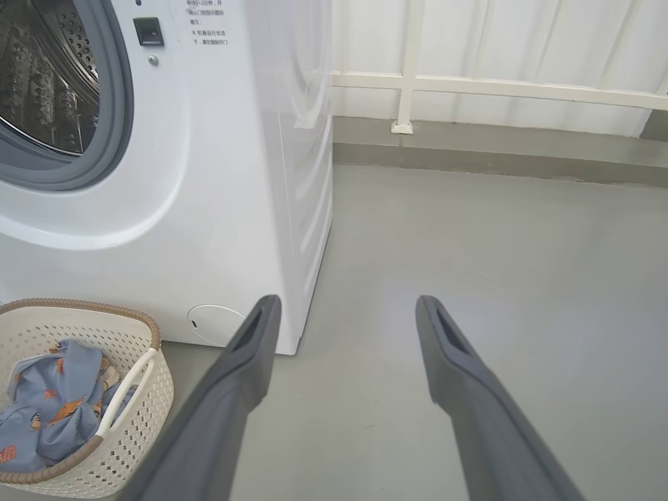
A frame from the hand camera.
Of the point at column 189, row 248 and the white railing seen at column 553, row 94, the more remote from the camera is the white railing seen at column 553, row 94.
